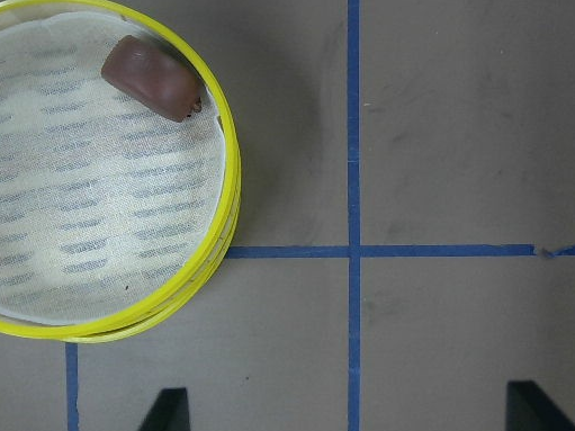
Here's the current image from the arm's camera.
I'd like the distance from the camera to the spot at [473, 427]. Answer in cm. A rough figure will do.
45 cm
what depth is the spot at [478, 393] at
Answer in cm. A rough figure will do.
45 cm
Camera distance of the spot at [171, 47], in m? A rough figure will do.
0.34 m
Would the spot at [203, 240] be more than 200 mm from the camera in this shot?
yes
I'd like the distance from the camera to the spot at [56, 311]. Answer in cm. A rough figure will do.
35 cm
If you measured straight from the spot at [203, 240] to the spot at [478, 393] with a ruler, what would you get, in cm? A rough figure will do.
28 cm
